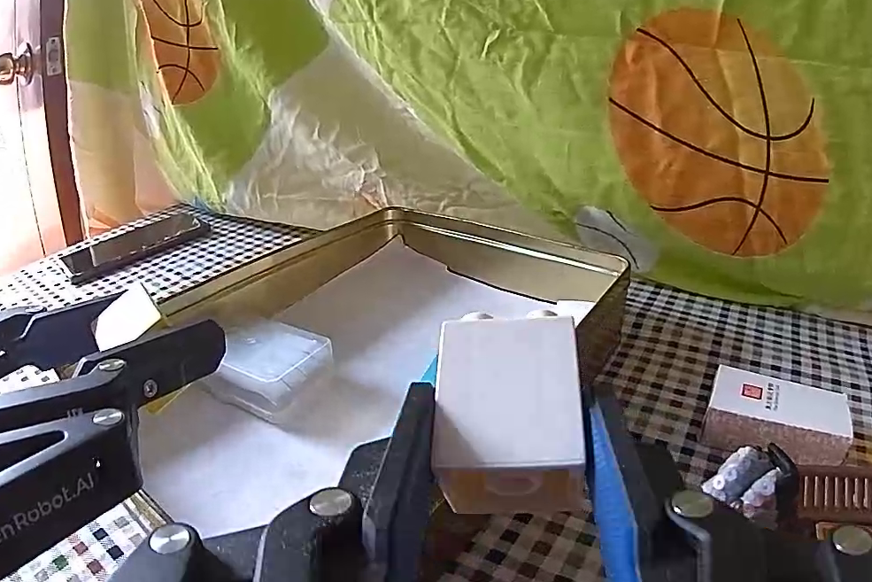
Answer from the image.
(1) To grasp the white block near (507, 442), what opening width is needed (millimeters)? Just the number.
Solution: 31
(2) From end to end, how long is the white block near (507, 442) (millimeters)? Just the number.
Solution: 45
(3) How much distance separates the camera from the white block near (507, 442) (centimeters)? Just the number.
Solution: 10.7
